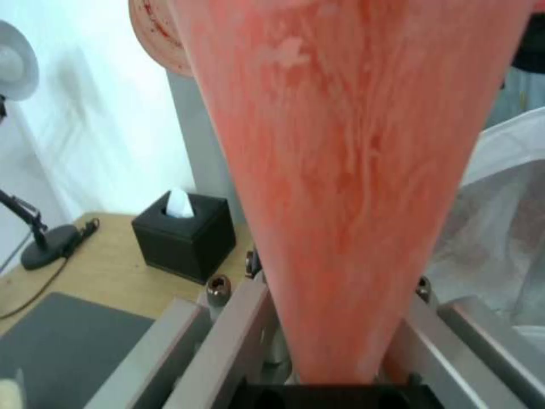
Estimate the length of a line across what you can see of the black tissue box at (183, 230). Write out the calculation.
Real size ≈ 22.5 cm
Endpoints: (139, 215), (232, 248)
Apparent size = √((232 − 139)² + (248 − 215)²) = 99 px
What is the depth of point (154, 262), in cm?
65.1
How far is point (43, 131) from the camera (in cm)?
93.3
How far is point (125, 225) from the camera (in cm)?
84.6
